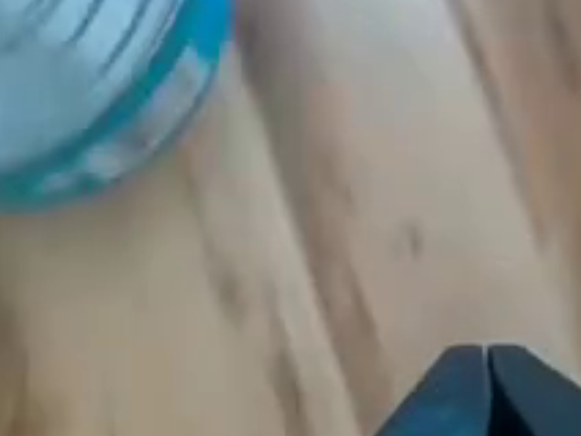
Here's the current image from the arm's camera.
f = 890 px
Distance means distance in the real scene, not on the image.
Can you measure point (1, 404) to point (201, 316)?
~4.2 centimetres
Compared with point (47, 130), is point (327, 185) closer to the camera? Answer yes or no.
no
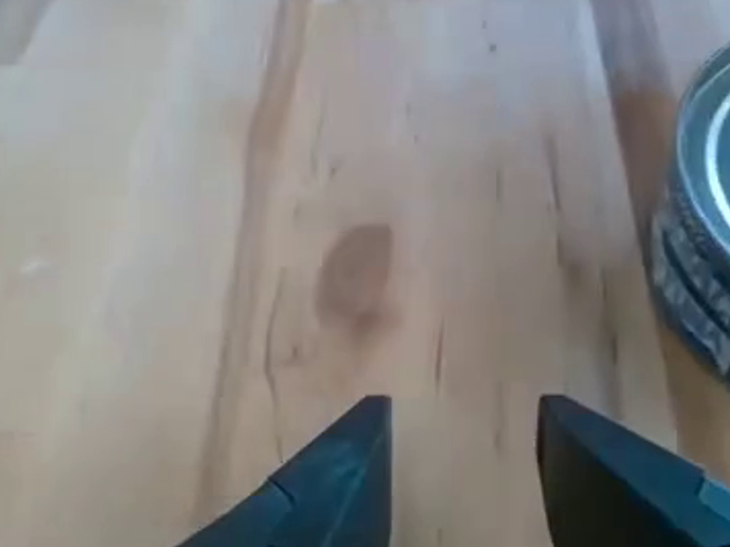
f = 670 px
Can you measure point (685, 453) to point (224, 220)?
~11.9 centimetres
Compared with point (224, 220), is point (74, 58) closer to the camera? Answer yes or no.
no
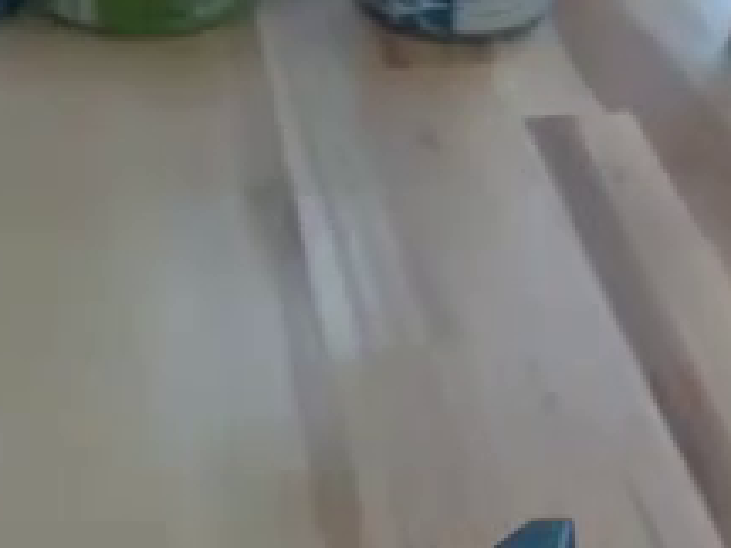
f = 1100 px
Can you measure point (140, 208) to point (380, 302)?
~8.7 centimetres
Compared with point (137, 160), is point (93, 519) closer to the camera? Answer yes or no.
yes
